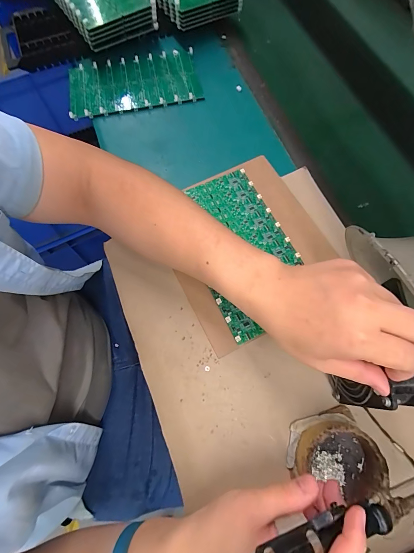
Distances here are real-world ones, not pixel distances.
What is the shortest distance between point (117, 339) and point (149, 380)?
18.0cm

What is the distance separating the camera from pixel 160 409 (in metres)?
0.356

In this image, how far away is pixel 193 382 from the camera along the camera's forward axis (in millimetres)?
359

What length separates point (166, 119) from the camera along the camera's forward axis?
0.535m

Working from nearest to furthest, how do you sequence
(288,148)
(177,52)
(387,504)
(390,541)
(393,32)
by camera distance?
1. (387,504)
2. (390,541)
3. (288,148)
4. (177,52)
5. (393,32)

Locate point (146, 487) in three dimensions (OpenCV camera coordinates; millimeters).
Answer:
(-99, 346, 466)

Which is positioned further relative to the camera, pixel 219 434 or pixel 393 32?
pixel 393 32

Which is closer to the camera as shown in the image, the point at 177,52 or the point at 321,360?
the point at 321,360

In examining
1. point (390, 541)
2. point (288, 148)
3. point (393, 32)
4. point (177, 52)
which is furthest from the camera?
point (393, 32)

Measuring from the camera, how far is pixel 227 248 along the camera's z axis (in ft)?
0.895

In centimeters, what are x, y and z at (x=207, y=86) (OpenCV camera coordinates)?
(0.1, -36.5, 54.7)

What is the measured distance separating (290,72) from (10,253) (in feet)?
2.180

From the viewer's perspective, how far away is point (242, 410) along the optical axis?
1.139 ft

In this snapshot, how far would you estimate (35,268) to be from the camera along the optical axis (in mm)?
302

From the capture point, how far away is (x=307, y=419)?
337 mm

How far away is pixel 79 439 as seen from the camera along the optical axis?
37.8 cm

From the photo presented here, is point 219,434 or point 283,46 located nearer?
point 219,434

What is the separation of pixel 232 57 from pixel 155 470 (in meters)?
0.792

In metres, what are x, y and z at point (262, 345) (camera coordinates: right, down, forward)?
(0.072, 0.090, 0.370)

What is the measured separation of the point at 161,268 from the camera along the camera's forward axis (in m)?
0.411

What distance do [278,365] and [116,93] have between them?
57.1 cm

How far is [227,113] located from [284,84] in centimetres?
20.6

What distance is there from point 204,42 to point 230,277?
23.13 inches
